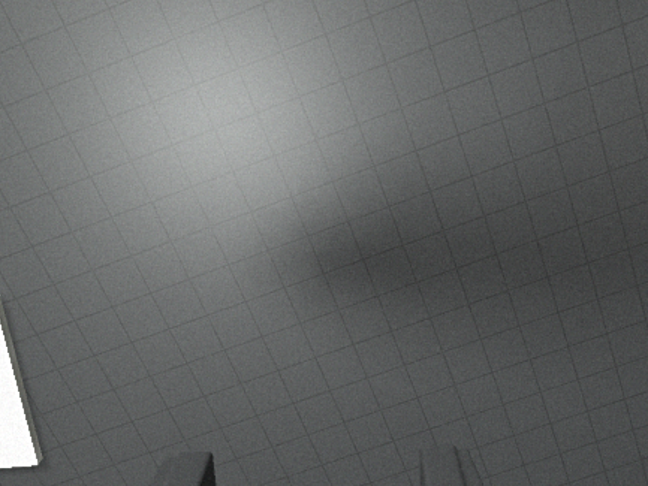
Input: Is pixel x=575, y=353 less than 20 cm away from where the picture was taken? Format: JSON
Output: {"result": false}
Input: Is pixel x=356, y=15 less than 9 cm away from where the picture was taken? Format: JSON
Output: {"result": false}
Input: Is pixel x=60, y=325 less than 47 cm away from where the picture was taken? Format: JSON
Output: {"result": true}
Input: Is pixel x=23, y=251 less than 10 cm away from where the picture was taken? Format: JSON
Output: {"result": false}
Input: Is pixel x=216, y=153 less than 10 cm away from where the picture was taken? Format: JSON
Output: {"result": false}
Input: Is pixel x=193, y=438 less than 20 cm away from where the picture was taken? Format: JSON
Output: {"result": false}
